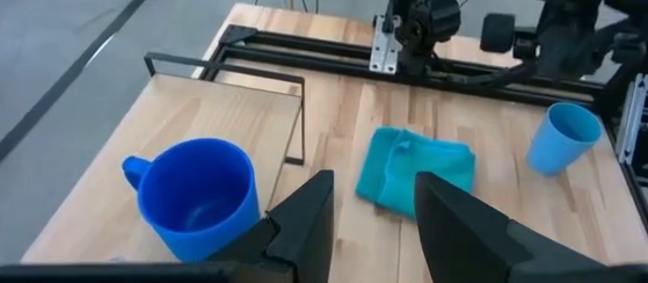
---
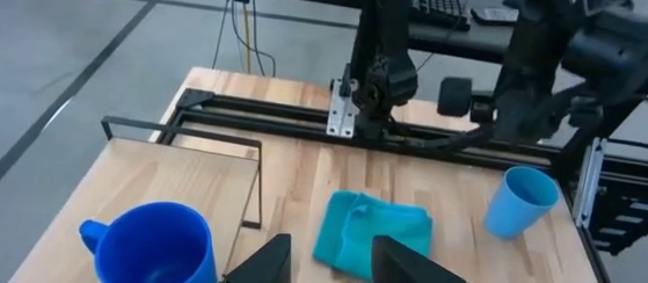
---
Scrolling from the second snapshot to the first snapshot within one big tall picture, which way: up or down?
down
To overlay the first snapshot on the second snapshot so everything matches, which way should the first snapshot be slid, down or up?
down
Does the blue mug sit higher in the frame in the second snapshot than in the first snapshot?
no
